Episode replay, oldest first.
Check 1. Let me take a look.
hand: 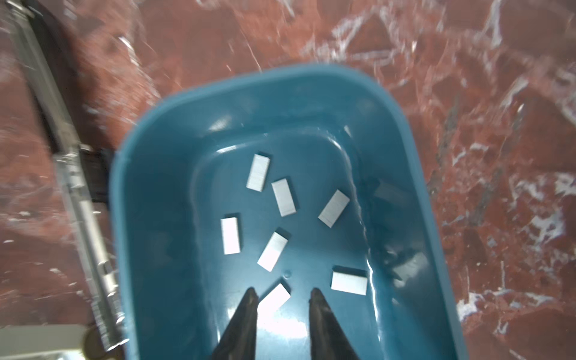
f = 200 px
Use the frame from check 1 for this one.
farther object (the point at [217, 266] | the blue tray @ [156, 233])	The point at [217, 266].
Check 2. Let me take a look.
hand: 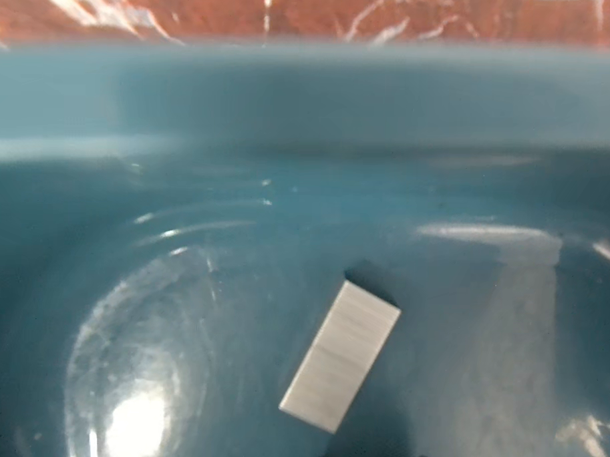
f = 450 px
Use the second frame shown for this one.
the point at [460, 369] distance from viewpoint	90 millimetres.
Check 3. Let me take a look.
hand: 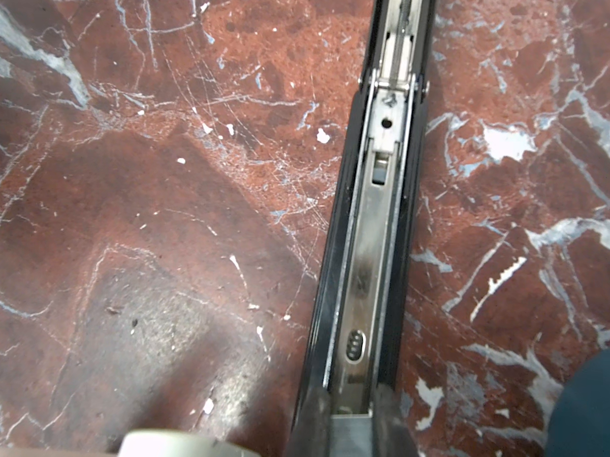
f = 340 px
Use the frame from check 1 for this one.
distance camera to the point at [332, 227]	165 millimetres.
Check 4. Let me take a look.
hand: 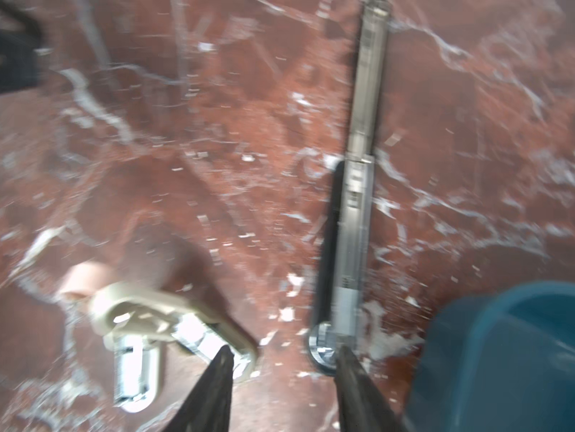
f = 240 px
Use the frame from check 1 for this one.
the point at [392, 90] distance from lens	178 millimetres.
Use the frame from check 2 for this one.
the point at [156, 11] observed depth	88 millimetres.
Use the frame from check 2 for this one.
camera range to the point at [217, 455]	94 millimetres.
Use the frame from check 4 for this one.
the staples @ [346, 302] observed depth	154 millimetres.
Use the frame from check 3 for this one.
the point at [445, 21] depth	142 millimetres.
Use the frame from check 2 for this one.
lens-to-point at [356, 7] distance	88 millimetres.
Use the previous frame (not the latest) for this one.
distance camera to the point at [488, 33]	138 millimetres.
